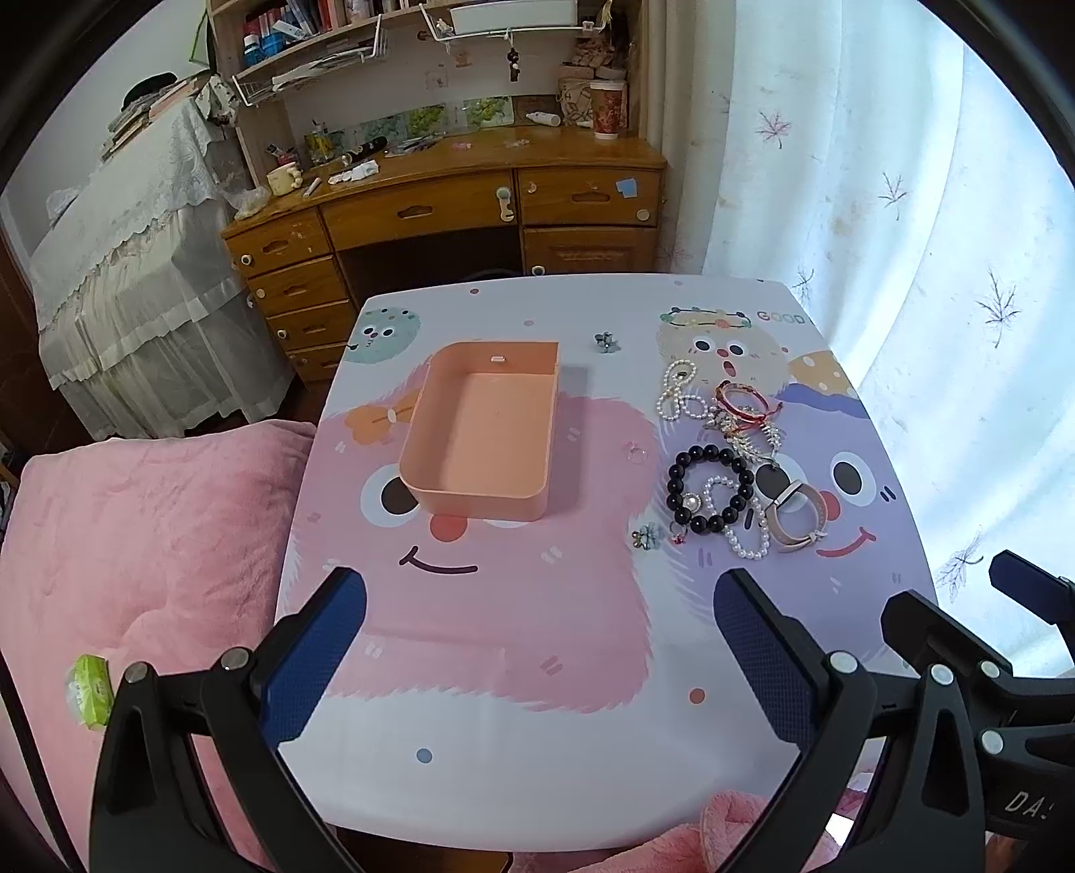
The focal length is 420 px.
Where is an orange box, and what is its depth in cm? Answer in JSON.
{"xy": [479, 438], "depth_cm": 40.5}
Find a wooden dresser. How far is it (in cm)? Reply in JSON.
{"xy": [580, 201], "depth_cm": 83.0}
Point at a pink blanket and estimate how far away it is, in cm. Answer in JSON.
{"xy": [192, 550], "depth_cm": 48.6}
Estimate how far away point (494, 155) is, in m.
0.778
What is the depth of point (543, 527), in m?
0.351
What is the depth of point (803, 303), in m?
0.506
